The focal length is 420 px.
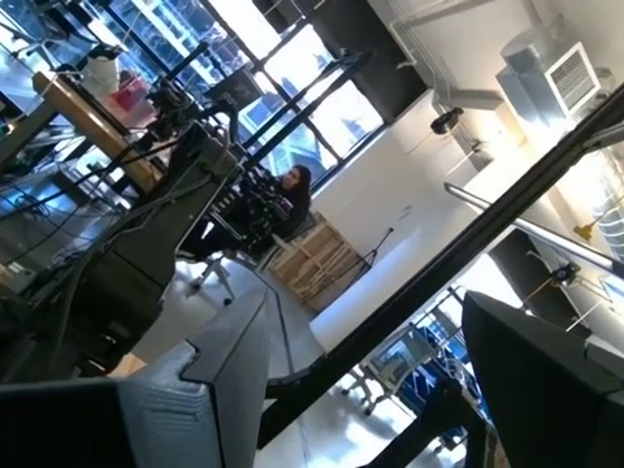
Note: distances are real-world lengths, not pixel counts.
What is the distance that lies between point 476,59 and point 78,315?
4123 millimetres

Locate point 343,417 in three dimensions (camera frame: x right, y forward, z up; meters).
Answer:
(0.297, 3.822, -1.686)

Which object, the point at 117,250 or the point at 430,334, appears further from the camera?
the point at 430,334

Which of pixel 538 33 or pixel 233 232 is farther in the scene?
pixel 538 33

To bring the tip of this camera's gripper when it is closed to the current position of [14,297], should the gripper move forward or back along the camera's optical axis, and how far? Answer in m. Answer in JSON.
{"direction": "forward", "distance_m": 0.320}

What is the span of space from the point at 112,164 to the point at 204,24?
3.039 meters

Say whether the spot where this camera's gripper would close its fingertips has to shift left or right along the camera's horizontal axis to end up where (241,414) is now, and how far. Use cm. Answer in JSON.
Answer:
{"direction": "left", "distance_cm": 2.9}

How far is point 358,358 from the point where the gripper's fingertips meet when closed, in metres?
0.579

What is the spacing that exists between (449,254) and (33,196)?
2.434 meters

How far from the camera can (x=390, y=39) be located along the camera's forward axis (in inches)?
185.79

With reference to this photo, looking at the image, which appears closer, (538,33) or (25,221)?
(25,221)

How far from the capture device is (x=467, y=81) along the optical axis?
412.8cm

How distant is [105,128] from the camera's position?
66.89 inches

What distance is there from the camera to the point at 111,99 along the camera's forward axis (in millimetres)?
1947

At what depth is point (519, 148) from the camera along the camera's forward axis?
3.918 meters

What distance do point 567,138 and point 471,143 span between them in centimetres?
459.7

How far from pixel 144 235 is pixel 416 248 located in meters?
4.704

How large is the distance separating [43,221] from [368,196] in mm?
3371

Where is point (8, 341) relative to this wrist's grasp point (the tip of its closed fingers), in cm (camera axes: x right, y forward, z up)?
(-29.3, 29.1, -7.7)

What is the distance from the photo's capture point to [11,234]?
2.056 meters

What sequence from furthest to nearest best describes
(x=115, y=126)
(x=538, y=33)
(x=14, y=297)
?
1. (x=538, y=33)
2. (x=115, y=126)
3. (x=14, y=297)

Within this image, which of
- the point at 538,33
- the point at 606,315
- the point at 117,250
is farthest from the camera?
the point at 606,315

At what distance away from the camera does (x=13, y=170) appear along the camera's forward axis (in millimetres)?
2292

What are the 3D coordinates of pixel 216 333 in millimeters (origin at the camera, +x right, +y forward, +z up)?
(-17, 78, -18)

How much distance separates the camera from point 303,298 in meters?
5.329

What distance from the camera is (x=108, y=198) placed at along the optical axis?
2788 millimetres

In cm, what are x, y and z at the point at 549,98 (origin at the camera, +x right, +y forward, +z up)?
(151.6, 257.5, 86.8)
